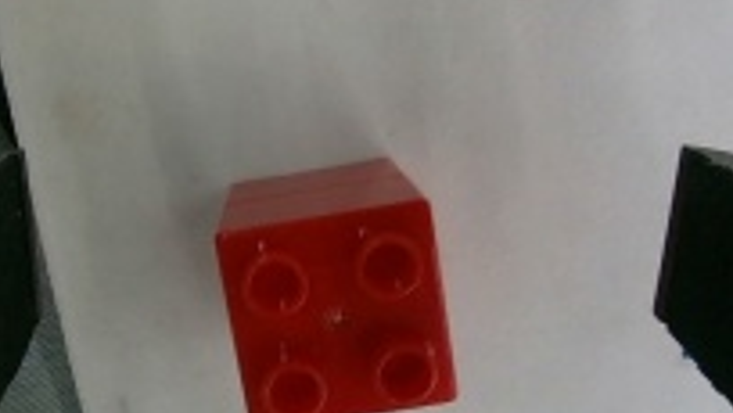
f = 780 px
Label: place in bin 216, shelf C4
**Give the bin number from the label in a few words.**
bin 216

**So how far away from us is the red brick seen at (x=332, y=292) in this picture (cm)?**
11 cm

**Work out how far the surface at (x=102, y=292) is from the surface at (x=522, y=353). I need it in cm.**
8 cm

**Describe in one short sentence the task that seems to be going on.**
The open gripper seems to be lining up to pick up a red toy brick.

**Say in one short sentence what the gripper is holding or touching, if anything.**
The gripper is open and isn't holding anything.

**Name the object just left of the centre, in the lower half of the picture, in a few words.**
a red toy building brick

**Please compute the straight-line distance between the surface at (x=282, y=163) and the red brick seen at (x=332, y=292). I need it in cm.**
4 cm

